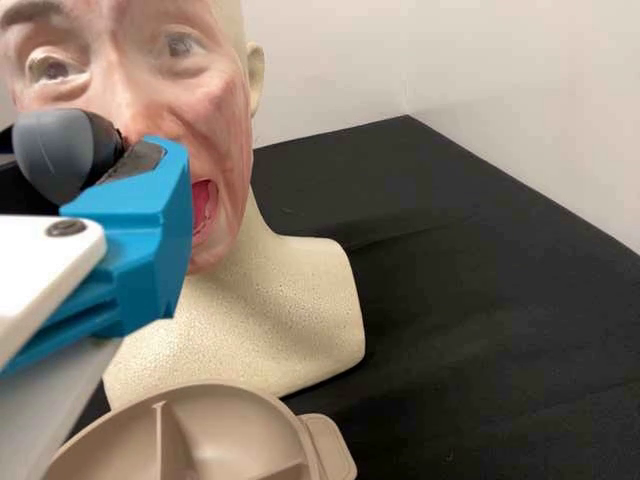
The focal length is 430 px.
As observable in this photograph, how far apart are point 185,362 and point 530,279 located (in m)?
0.303

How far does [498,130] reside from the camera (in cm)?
59.3

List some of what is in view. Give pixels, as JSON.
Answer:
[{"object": "spoon", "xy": [62, 150]}]

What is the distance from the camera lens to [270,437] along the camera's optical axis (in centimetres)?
27.1

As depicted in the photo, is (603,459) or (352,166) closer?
(603,459)

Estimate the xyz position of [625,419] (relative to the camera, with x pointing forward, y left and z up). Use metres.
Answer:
(0.264, -0.181, -0.113)

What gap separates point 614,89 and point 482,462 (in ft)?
1.107

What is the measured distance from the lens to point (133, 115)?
0.192 meters

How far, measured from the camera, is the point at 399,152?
75.3cm

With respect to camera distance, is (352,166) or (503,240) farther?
(352,166)

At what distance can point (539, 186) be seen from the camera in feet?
1.718

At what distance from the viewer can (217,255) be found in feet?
0.862

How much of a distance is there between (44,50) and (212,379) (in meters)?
0.213

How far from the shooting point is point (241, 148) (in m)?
0.245

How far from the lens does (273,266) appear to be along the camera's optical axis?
0.345m

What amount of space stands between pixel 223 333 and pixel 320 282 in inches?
3.37

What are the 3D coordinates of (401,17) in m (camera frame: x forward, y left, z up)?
(0.861, -0.149, 0.431)
